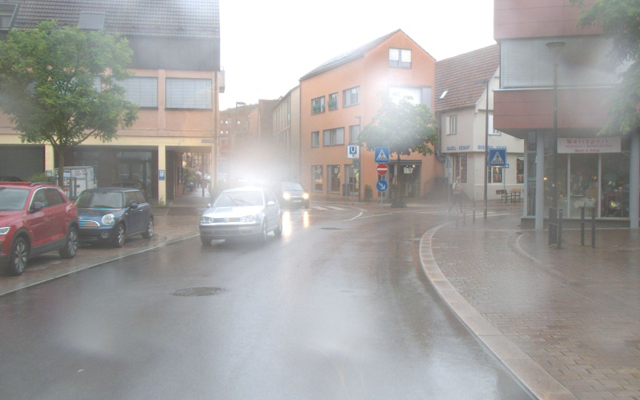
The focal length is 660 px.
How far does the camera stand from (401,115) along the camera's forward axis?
126 ft

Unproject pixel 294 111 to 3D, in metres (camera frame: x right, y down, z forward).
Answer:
(-2.56, -8.56, 66.60)

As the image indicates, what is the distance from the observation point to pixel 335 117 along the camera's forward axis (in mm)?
54401

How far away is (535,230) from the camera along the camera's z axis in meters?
22.2

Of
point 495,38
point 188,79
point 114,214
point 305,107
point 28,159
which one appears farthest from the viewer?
point 305,107

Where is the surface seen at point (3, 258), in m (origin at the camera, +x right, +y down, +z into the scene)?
(-5.25, 0.93, 11.08)

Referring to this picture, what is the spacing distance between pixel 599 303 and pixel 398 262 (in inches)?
1141

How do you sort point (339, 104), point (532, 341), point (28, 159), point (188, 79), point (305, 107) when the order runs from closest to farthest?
point (532, 341) < point (188, 79) < point (28, 159) < point (339, 104) < point (305, 107)

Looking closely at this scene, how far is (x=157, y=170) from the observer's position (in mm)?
41985

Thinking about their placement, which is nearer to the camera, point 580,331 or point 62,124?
point 580,331

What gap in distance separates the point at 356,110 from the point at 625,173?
98.6 ft

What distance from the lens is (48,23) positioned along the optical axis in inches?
769

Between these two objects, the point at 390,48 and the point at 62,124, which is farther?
the point at 390,48

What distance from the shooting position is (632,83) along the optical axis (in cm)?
1483

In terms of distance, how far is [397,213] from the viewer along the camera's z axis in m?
33.1

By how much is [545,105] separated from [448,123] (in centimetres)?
2952

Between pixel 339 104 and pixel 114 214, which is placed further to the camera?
pixel 339 104

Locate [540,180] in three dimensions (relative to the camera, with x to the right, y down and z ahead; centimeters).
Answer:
(743, -62, 2200)

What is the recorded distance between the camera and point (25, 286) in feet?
35.2

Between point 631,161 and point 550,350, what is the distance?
693 inches

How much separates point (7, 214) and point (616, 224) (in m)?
18.4

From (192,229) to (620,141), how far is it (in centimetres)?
1696

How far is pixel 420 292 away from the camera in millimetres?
9922
